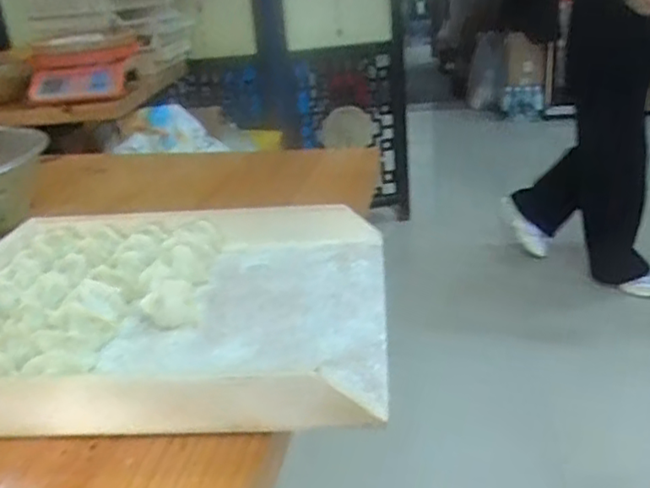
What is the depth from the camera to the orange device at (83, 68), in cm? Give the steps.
Edge pixels: (29, 57), (139, 49)
Physical span across the view ≈ 28.0 cm
Span in the image = sqrt((139 - 29)^2 + (57 - 49)^2) = 110 px
Focal length ≈ 650 px
Depth = focal length * physical span / span in the image = 650 * 28.0 / 110 = 165.5 cm
